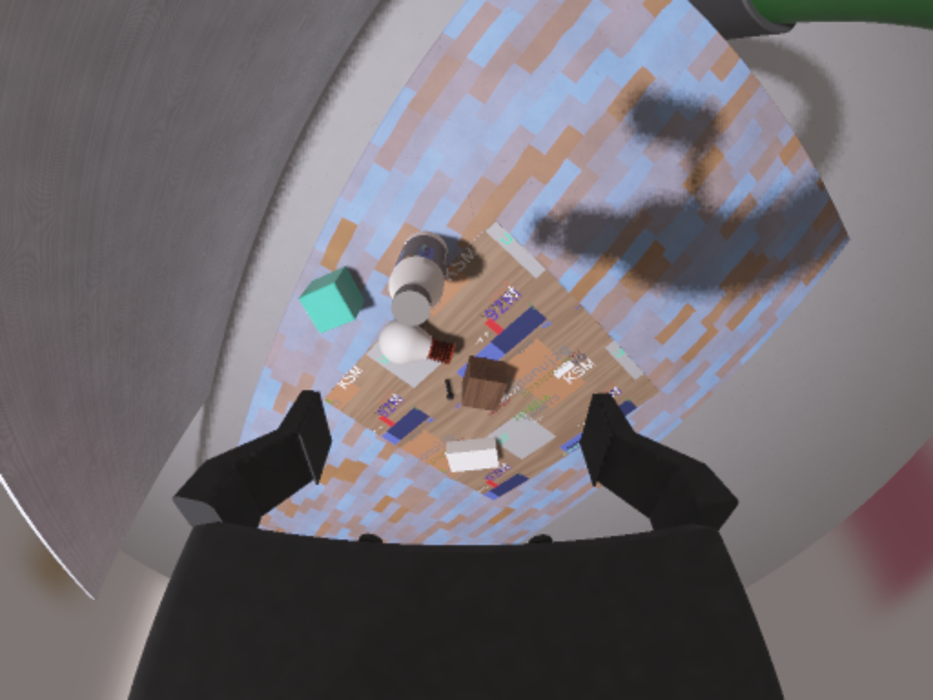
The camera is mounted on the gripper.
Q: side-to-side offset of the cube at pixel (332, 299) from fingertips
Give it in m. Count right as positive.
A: -0.126
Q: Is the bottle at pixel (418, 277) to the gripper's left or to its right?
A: left
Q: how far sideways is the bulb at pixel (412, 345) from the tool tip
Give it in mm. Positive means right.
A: -48
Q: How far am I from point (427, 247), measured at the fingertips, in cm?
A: 25.2
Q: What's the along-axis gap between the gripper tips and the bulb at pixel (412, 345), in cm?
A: 25.7
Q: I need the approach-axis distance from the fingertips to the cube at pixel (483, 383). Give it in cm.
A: 25.9
